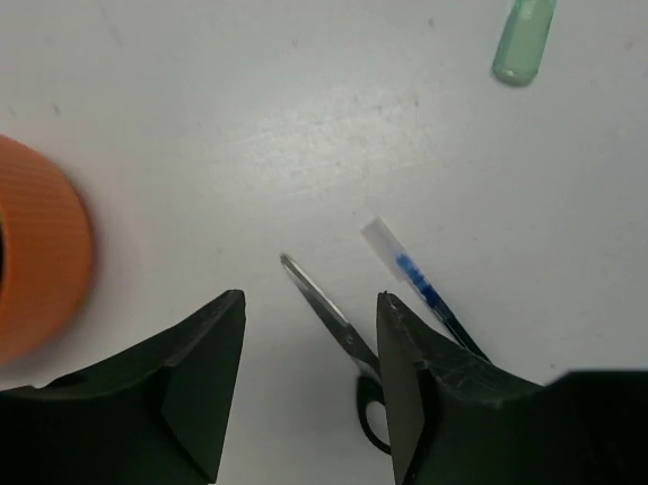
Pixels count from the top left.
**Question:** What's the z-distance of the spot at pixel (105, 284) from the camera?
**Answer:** 30.3 centimeters

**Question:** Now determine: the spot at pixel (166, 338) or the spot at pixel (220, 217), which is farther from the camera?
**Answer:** the spot at pixel (220, 217)

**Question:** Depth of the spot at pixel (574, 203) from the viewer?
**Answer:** 29.1 centimeters

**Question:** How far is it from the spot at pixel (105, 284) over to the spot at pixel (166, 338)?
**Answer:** 23.3 centimeters

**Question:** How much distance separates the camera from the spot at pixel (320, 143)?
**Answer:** 29.6 centimeters

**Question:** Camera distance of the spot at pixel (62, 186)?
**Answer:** 27.1 centimeters

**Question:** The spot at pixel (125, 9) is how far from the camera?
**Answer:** 29.8 centimeters

